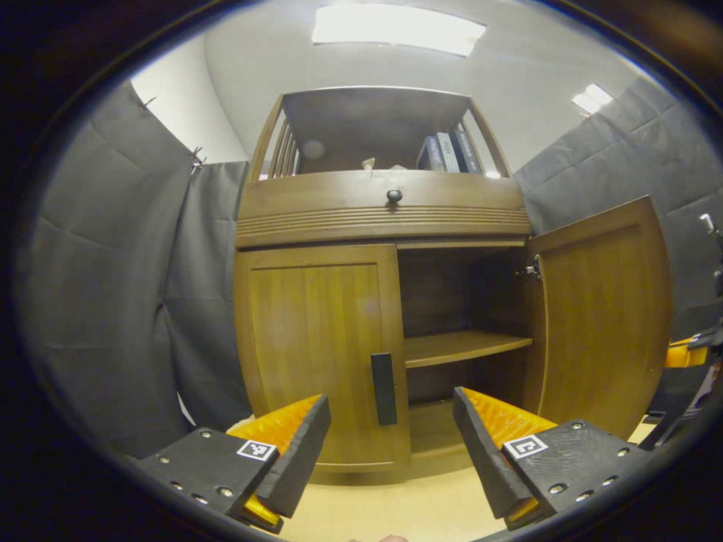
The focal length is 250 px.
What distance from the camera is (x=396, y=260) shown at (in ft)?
1.334

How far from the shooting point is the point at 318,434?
111mm

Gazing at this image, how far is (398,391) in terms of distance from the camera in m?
0.362

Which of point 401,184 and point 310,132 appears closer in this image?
point 401,184

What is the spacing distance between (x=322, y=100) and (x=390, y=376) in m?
0.921

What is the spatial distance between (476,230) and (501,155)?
0.285 m

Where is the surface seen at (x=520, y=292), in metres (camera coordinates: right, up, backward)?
(0.365, -0.056, -0.466)

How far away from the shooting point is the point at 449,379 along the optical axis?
70.6 centimetres

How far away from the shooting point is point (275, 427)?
0.097m

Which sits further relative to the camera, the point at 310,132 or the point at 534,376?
the point at 310,132

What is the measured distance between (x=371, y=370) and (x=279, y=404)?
0.184 m

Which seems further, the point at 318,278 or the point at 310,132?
the point at 310,132

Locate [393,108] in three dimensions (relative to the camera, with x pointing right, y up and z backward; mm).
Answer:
(93, 661, -669)

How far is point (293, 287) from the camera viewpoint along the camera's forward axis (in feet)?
1.264

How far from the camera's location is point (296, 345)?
1.210 feet

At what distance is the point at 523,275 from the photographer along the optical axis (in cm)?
45.3

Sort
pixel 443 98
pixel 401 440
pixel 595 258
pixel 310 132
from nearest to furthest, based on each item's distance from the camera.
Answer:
pixel 595 258 → pixel 401 440 → pixel 443 98 → pixel 310 132

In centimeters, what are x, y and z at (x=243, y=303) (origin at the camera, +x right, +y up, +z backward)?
(-20.1, -6.1, -37.2)

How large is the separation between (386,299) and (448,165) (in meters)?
0.507

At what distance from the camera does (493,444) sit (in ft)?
0.220

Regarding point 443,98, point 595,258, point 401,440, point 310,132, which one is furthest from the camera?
point 310,132

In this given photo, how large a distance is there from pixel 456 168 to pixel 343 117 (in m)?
0.470

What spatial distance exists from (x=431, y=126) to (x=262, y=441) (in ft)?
3.361
